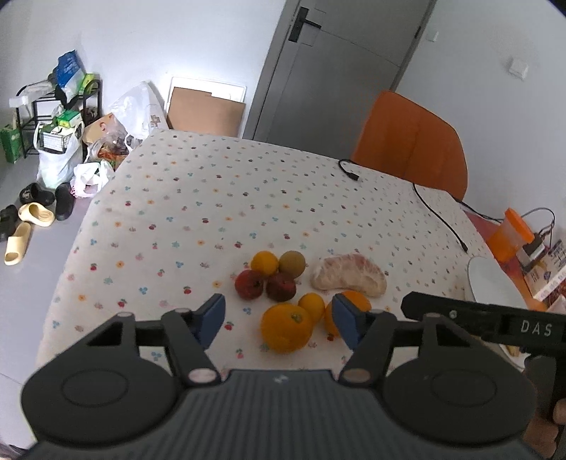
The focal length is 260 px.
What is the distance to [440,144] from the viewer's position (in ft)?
2.341

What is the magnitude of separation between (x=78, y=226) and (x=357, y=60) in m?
1.826

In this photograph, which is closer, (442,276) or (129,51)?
(442,276)

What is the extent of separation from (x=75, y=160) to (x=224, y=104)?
927mm

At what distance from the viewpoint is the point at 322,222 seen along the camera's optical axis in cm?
32.9

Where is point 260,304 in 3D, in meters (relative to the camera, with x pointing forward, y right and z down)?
(0.221, -0.017, 0.058)

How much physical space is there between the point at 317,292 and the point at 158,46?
160.8 centimetres

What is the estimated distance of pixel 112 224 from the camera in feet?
0.733

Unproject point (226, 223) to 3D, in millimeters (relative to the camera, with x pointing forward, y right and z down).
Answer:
(275, -57, -14)

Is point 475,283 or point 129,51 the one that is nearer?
point 475,283

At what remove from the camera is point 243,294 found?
21.2 cm

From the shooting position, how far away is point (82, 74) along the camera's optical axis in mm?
997

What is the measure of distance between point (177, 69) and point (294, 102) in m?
0.751

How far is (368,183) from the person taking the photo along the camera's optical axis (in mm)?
457

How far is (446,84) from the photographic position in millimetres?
1049

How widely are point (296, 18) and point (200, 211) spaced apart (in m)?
1.460

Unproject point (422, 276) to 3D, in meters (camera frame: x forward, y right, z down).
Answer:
(0.318, 0.193, 0.054)

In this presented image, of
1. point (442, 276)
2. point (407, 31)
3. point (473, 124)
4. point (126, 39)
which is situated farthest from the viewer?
point (407, 31)

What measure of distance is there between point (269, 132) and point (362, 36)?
891 mm

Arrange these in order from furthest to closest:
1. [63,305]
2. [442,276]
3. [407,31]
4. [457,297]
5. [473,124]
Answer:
[407,31] → [473,124] → [442,276] → [457,297] → [63,305]

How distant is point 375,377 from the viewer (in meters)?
0.058

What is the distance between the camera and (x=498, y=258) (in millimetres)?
464

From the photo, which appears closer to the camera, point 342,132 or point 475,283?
point 475,283
